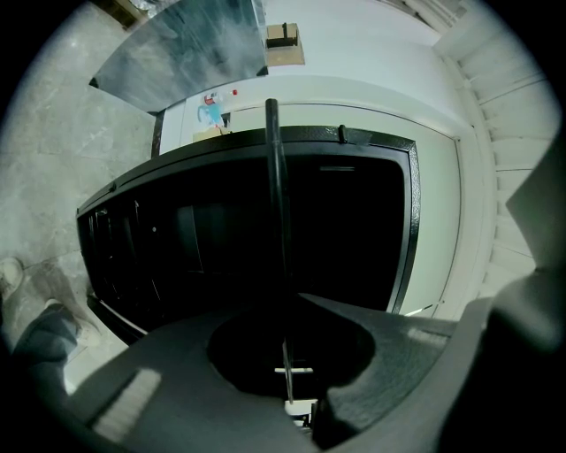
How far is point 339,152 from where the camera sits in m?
0.122

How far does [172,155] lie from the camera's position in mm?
132

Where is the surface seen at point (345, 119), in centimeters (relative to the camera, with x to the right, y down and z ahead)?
(38.4, -66.8, 65.6)

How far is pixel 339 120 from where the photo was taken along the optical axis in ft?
2.165

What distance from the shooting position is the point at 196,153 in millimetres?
131

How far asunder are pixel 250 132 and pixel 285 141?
0.040 meters

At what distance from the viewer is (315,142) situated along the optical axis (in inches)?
4.77

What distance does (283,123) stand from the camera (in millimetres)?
681

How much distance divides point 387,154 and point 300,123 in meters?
0.775

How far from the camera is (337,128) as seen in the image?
0.385 feet

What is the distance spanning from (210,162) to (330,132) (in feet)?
0.447

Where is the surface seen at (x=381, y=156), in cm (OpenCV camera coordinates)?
(10.9, -7.9, 11.9)

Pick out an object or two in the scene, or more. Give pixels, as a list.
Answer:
- shelf [276, 221]

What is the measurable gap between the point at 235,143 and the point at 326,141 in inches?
3.82

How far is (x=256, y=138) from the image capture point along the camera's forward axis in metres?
0.125
